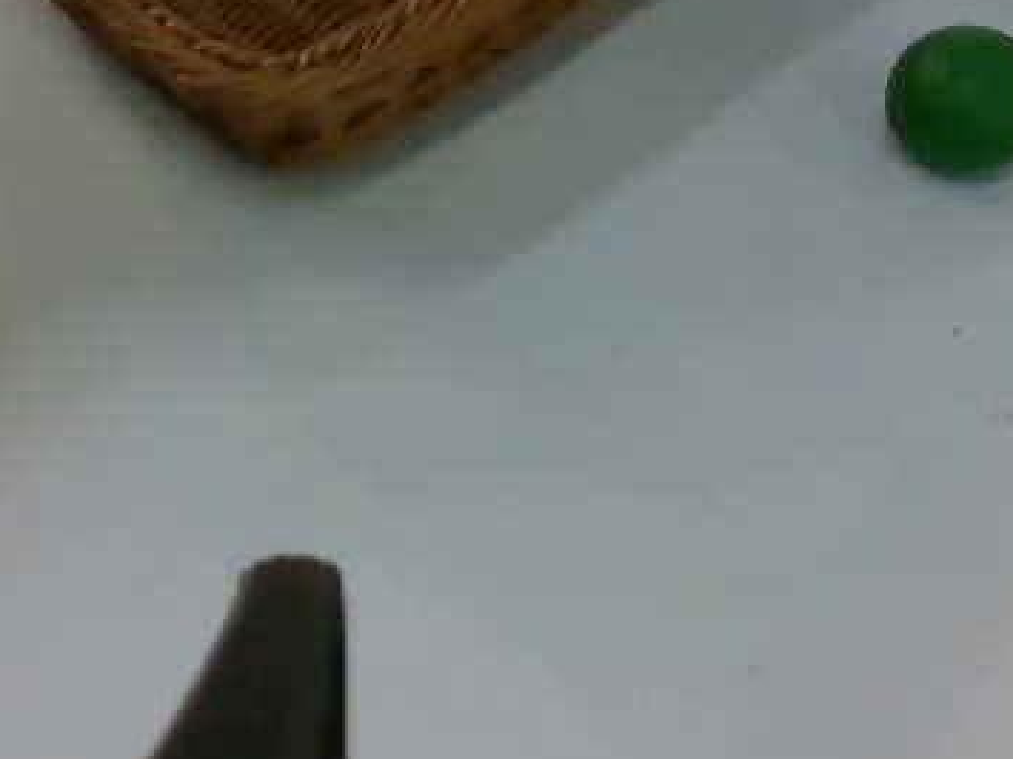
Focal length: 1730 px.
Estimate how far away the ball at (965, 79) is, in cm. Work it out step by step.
Real size: about 4.4 cm
Edge pixels: (965, 27), (965, 175)
Size in pixels = 175 - 27 = 148 px
Depth = focal length * real size / size in pixels = 1730 * 4.4 / 148 = 51.4 cm
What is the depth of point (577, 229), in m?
0.52
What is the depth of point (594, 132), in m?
0.55
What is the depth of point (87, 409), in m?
0.48
